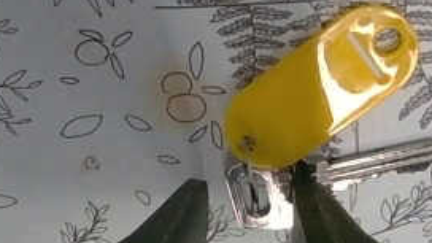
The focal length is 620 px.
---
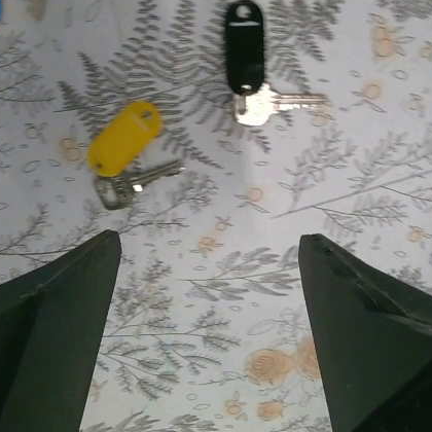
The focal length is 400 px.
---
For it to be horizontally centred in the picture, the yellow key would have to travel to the right.
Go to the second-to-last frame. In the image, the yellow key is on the right.
